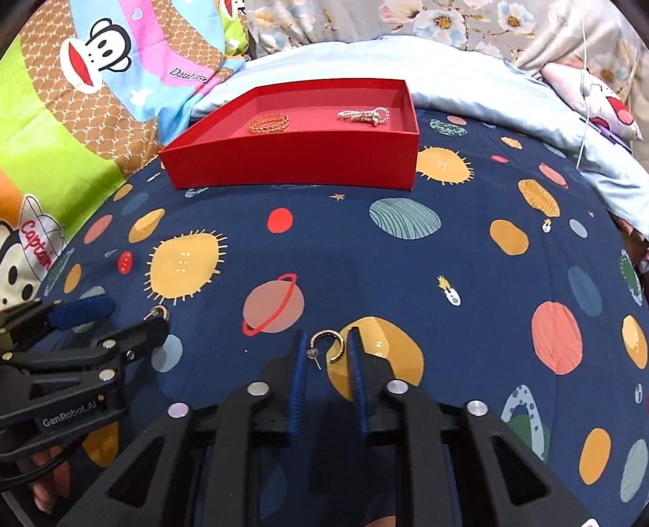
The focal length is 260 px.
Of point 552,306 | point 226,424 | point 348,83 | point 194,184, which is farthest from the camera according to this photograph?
point 348,83

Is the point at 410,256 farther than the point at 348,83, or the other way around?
the point at 348,83

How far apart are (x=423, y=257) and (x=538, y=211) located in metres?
0.139

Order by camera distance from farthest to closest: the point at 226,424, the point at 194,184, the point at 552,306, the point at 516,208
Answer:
the point at 194,184 > the point at 516,208 > the point at 552,306 > the point at 226,424

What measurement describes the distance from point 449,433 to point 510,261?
0.132m

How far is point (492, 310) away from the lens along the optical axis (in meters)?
0.125

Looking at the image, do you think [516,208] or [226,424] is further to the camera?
[516,208]

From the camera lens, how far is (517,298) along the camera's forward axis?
12.7cm

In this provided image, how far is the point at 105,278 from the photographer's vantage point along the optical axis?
0.573ft

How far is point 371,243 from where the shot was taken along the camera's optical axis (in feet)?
0.538

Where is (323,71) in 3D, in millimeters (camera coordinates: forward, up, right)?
(447, 407, -3)

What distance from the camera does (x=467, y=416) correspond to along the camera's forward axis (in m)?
0.059

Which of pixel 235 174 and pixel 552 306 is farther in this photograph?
pixel 235 174

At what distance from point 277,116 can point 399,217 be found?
10.76 inches

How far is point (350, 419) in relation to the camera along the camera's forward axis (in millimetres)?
101

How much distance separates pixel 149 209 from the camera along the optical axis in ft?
0.766

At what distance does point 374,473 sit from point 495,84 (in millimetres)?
774

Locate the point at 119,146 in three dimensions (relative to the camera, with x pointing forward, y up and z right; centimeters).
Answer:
(31.5, 20.6, -35.2)

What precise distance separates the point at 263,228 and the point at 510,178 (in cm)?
24.1

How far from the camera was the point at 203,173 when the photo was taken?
0.222 metres

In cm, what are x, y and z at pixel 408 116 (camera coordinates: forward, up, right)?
(23.5, 15.6, 8.8)

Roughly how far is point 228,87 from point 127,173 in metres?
0.278

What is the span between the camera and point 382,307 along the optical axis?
136mm
